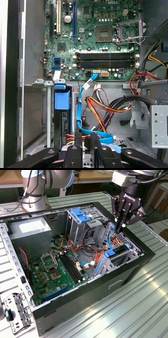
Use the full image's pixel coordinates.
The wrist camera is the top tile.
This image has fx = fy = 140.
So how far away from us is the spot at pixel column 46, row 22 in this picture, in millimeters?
375 millimeters or so.
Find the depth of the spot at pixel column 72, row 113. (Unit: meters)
Its depth is about 0.226 meters.
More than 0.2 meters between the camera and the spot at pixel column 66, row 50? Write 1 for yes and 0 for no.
1
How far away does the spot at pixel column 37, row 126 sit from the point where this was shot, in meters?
The camera is 0.325 meters from the spot at pixel column 37, row 126.
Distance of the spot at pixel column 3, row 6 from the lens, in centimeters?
It's roughly 40.4 centimeters from the lens.
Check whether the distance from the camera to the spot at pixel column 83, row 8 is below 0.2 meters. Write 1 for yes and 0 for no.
0
